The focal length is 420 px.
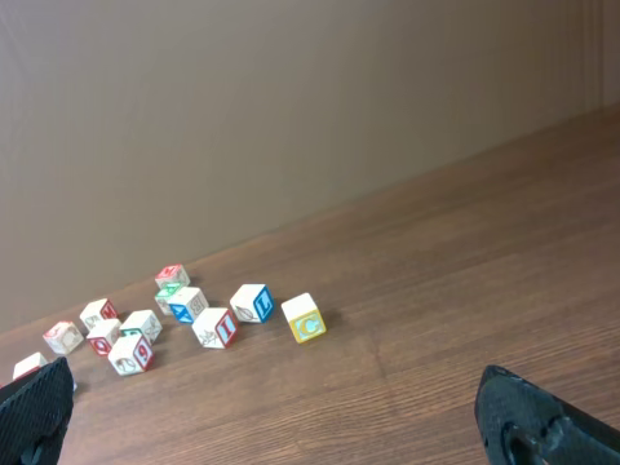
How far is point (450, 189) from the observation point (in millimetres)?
569

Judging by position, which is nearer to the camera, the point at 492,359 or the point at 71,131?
the point at 492,359

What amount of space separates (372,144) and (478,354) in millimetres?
366

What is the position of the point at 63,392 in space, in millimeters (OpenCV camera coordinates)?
(-54, 35, 87)

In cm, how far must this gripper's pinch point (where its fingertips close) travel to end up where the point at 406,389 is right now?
24.6

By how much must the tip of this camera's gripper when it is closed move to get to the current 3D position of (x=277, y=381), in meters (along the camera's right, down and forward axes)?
(-0.021, 0.093, 0.264)

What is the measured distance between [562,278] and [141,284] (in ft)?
1.758

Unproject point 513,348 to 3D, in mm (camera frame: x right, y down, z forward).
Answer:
(147, 84, 316)

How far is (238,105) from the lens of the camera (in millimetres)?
560

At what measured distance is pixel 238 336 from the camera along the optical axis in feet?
1.418

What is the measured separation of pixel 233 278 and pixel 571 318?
0.366m

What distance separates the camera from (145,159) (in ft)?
1.863

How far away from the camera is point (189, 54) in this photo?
1.722ft

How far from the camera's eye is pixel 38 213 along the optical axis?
0.573 metres

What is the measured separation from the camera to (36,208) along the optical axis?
57.0cm

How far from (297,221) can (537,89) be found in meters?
0.389

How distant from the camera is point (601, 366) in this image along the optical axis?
284mm

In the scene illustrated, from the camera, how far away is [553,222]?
43.3cm

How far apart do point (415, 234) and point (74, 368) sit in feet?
1.417

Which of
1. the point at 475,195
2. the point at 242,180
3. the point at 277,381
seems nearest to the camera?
the point at 277,381

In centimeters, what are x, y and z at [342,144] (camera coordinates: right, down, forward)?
(4.6, -12.7, 60.5)

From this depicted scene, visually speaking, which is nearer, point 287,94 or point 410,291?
point 410,291

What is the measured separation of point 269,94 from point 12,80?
33.1 cm

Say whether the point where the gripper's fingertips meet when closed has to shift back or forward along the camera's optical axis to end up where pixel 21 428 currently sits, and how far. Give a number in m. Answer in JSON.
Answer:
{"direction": "back", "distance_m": 0.022}

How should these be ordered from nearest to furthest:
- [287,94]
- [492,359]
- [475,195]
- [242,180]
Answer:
[492,359], [475,195], [287,94], [242,180]

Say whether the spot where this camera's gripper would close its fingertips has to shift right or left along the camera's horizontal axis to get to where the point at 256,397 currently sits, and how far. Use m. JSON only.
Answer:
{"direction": "left", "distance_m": 0.037}

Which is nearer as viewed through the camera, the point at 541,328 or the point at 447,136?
the point at 541,328
